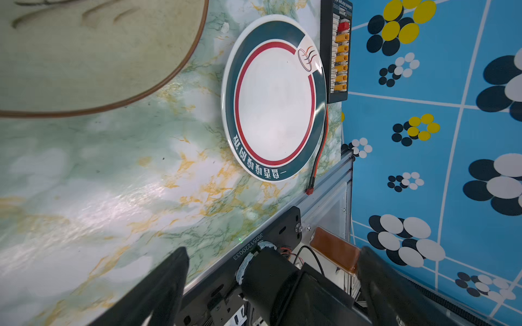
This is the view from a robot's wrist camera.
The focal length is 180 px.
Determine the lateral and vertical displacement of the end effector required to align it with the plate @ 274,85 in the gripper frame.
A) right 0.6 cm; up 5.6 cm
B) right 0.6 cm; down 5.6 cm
A)
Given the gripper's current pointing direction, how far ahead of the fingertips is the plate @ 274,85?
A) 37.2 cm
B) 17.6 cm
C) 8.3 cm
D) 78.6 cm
B)
